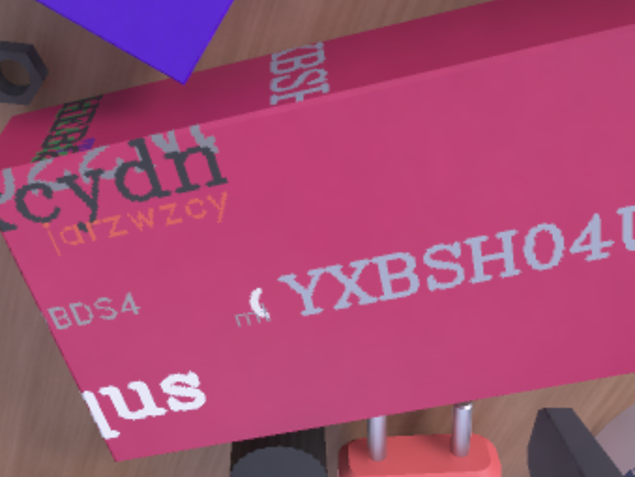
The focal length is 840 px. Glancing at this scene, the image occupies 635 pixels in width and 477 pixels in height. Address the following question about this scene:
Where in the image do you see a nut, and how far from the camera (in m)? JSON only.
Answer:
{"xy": [2, 83], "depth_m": 0.149}

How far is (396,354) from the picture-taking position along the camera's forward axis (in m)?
0.155

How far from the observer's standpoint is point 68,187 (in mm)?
134

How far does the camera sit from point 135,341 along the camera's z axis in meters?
0.151

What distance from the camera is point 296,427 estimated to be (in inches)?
6.44

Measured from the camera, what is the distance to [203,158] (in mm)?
132

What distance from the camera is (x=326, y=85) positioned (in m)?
0.132

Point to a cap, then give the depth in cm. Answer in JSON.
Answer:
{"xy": [280, 470], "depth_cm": 18.1}

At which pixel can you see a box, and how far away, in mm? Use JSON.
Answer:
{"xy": [360, 219], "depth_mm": 139}
